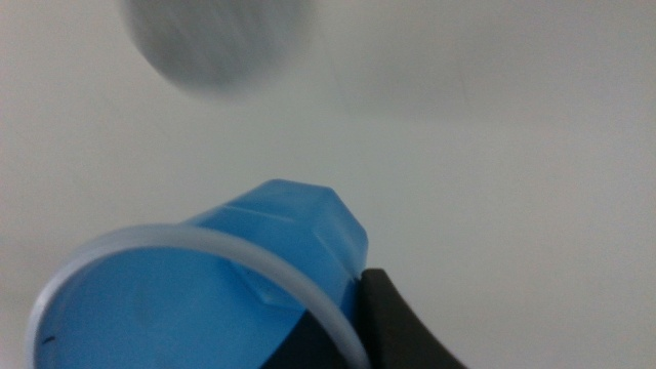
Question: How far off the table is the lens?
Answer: 9.0 inches

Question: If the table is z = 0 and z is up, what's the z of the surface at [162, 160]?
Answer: 0.0 inches

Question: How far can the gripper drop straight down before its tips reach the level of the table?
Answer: 4.6 inches

